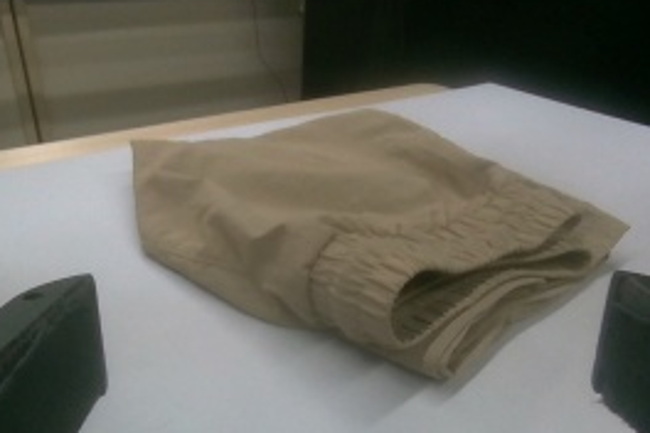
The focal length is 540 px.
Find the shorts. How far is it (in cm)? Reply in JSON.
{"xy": [365, 225], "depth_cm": 26.6}
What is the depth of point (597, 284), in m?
0.301
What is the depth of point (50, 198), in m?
0.359
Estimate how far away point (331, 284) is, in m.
0.233
